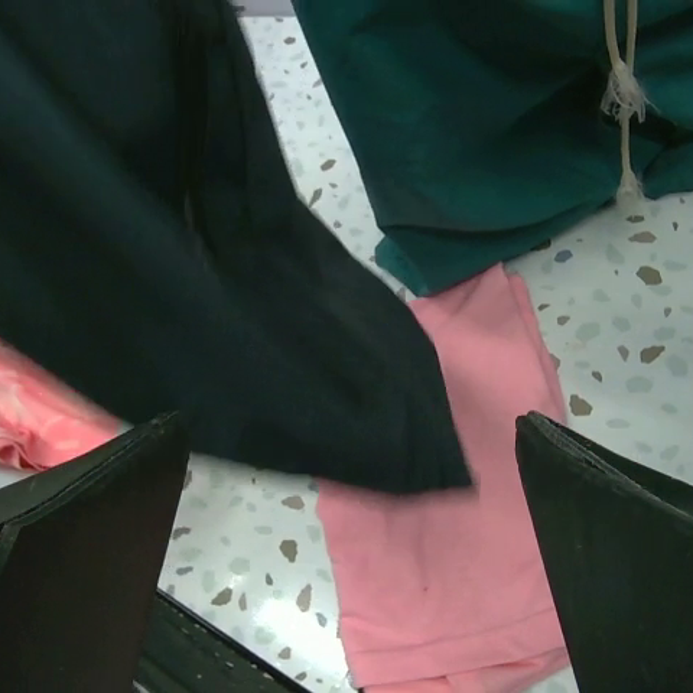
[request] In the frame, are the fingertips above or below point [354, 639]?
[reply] In the frame, the fingertips are above point [354, 639].
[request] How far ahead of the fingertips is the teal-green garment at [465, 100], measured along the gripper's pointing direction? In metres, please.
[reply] The gripper's remaining advance to be level with the teal-green garment at [465, 100] is 0.268 m.
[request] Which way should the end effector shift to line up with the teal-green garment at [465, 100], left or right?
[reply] In the photo, the teal-green garment at [465, 100] is found to the right of the gripper.
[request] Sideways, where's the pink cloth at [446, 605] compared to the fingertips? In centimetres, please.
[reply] In the left-right direction, the pink cloth at [446, 605] is displaced from the claw by 6.7 cm right.
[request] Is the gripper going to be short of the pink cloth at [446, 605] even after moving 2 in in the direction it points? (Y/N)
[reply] N
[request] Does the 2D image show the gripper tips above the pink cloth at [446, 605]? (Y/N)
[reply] Y.
